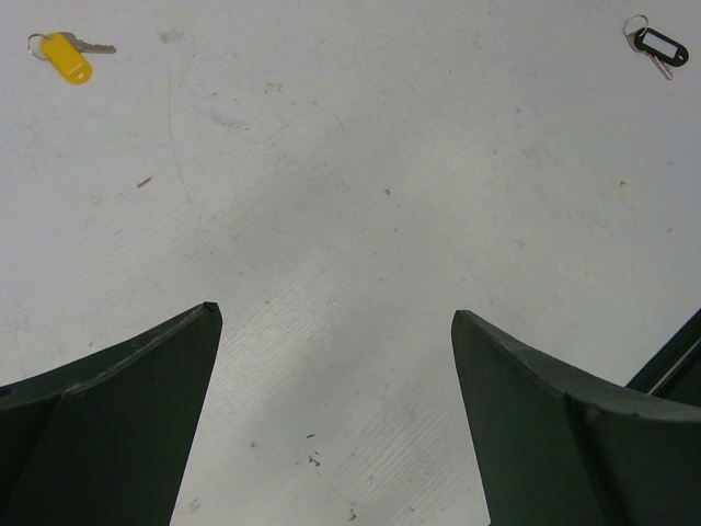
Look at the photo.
(1) A crop window starts centred on the image; to bring it closer to the small silver key located at (85, 48), should it slide right or left?
(A) left (B) right
Solution: A
(2) From the camera's view, which side of the small silver key located at (85, 48), left or right, is nearer to the gripper?
(A) left (B) right
Solution: B
